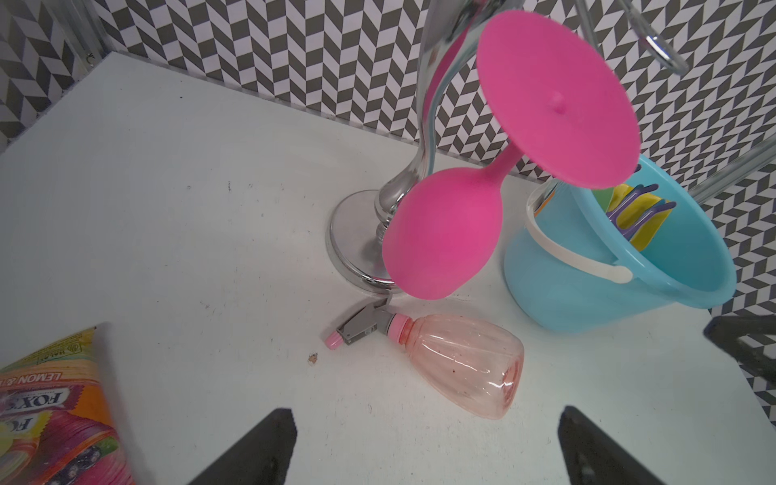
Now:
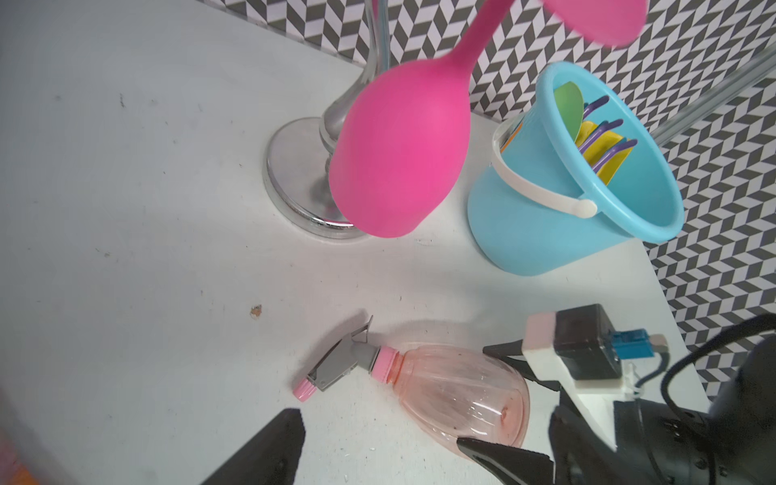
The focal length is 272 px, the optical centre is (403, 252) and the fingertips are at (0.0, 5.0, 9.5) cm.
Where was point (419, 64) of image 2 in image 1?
[457, 172]
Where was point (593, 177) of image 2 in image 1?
[627, 245]
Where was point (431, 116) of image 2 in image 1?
[469, 214]
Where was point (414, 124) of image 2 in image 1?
[453, 216]
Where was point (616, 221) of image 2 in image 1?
[655, 286]
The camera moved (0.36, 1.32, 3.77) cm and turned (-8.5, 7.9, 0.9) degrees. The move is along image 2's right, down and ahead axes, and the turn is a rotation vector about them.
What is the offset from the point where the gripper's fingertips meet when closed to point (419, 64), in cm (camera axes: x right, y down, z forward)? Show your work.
In image 1: (457, 172)
Lens distortion: small
With the camera's turn undone = (457, 172) rotated by (8.5, -7.9, -0.9) degrees = (419, 127)
Parallax in y = 127 - 64 = 63 px
Pixels from centre = 127 - 252 = -125 px
Depth = (focal length * move down - pixels from centre * move ahead) / parallax = (272 * 1.32 - (-125) * 3.77) / 63 = (359.04 - (-471.25)) / 63 = 830.29 / 63 = 13.2 cm
Right of the camera: about 0.8 cm
Down from the camera: about -8.6 cm
From the fingertips = (right, down, depth) - fingertips = (0.8, -8.6, 13.2) - (0.0, 5.0, 9.5) = (0.8, -13.6, 3.7) cm
If I closed now, would that point be between the fingertips? no
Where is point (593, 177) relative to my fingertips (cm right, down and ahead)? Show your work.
In image 1: (627, 245)
Lens distortion: small, but non-square pixels can throw off triangulation
Depth by eye: about 23.7 cm
Right of the camera: about 16.5 cm
Down from the camera: about -6.2 cm
From the fingertips = (right, down, depth) - fingertips = (16.5, -6.2, 23.7) - (0.0, 5.0, 9.5) = (16.5, -11.2, 14.2) cm
If I closed now, would that point be between the fingertips? no
